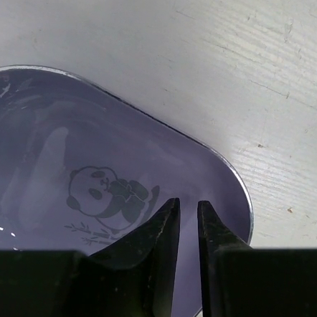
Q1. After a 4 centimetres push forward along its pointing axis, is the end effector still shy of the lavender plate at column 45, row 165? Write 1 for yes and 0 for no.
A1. 0

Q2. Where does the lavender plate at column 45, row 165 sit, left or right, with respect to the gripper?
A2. left

